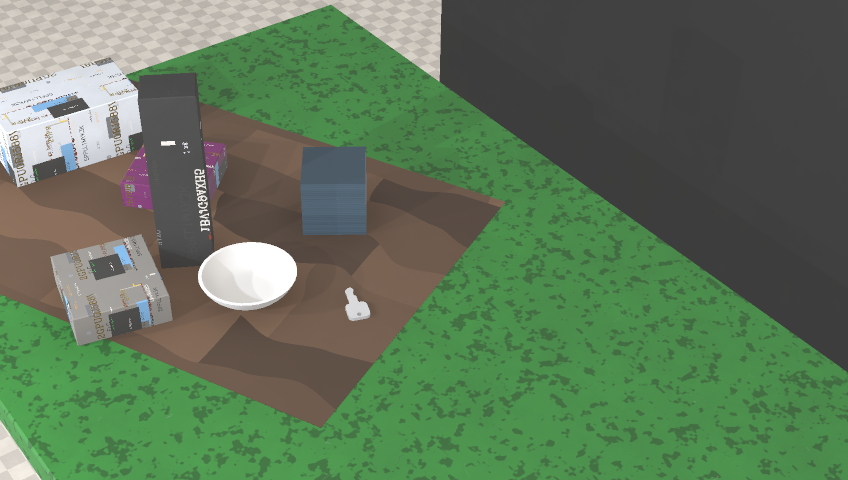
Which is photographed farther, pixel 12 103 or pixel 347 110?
pixel 347 110

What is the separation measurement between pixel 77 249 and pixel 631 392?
19.13 inches

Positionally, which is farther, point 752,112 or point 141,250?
point 752,112

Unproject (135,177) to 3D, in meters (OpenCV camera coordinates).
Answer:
(-0.256, -0.055, 1.188)

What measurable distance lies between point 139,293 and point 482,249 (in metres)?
0.295

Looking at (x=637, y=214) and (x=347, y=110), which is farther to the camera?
(x=637, y=214)

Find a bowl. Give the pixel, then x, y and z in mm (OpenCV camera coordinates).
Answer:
(247, 275), at (-148, 30, 1121)

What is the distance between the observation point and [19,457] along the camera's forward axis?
6.738 ft

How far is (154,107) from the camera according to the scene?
1032 millimetres

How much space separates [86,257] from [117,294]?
0.057 m

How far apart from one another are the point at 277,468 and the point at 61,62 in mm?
2182

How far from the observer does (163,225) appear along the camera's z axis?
1103 millimetres

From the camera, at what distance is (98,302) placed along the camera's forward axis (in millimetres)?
1055

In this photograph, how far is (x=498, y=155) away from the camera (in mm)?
1269

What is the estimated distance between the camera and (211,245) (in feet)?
3.684

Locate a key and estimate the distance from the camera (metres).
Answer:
[356,307], 1.093 metres

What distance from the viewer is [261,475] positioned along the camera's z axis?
956 mm

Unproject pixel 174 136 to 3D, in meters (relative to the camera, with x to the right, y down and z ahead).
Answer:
(-0.196, -0.081, 1.051)

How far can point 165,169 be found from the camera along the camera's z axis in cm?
106.9
